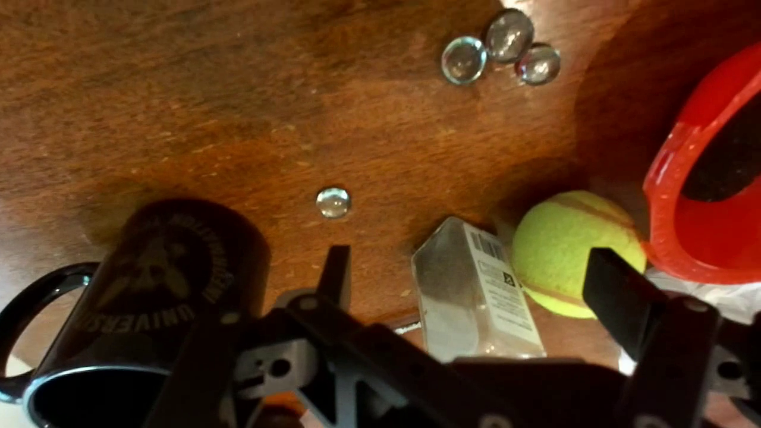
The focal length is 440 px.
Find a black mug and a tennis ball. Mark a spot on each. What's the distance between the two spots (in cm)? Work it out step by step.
Black mug: pixel (172, 279), depth ≈ 18.3 cm
Tennis ball: pixel (565, 252), depth ≈ 20.2 cm
Offset in the image plane ≈ 17.3 cm
Depth offset = 20.2 - 18.3 = 1.9 cm
Total distance = √(offset in the image plane² + depth offset²) = √(17.3² + 1.9²) = 17.4 cm
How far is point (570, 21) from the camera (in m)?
0.18
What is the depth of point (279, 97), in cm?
19.5
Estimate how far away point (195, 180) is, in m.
0.22
